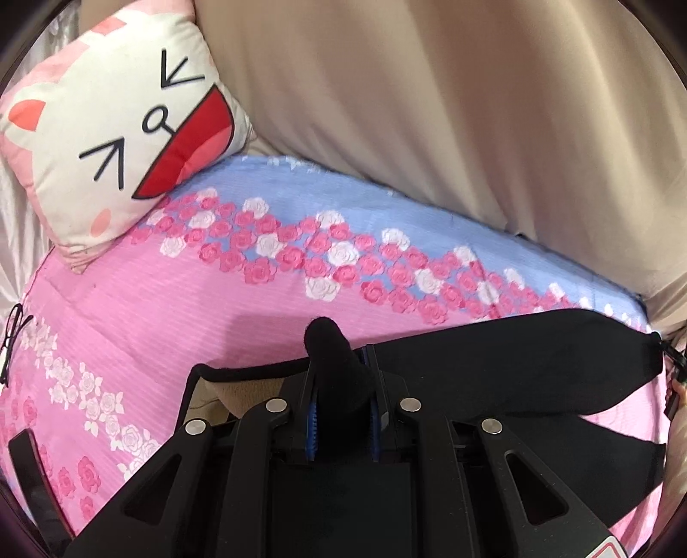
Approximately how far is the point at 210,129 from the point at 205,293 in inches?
9.21

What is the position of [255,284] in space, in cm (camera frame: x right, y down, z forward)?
(-9.3, -0.3, 26.8)

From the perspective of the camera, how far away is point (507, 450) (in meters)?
0.05

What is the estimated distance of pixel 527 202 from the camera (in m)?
0.30

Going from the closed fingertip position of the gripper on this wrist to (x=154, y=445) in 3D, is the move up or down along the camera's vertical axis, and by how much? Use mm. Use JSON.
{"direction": "down", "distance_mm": 101}

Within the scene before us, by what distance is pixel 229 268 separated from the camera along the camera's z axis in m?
0.27

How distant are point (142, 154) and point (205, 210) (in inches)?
4.87

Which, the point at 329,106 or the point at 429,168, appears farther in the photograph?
the point at 429,168

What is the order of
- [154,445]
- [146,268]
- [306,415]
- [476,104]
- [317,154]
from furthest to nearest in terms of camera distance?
1. [317,154]
2. [146,268]
3. [476,104]
4. [154,445]
5. [306,415]

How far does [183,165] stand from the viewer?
0.29m

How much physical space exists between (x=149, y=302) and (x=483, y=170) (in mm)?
434

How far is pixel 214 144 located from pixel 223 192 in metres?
0.08

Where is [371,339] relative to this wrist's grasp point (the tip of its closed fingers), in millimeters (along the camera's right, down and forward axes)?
(26, 16, 121)

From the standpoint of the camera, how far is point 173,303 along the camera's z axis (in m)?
0.24

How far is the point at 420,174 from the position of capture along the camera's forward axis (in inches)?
13.42

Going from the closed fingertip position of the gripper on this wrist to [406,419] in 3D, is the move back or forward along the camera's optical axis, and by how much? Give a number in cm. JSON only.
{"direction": "back", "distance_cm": 5.8}

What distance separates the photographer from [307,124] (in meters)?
0.32

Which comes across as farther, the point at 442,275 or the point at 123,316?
the point at 442,275

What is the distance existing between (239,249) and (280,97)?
8.59 inches

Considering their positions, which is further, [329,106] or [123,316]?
[329,106]

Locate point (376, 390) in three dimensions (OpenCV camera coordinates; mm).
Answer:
(11, 36, 86)

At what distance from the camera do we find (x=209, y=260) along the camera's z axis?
27.6 cm

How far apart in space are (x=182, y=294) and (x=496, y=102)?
0.39 meters

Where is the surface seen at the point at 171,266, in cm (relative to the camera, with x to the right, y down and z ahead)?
(-20.0, -2.4, 26.2)

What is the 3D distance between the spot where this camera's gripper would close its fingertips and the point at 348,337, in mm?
120

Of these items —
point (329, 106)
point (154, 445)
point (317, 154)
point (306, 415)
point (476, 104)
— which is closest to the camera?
point (306, 415)

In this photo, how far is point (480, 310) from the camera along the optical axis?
293mm
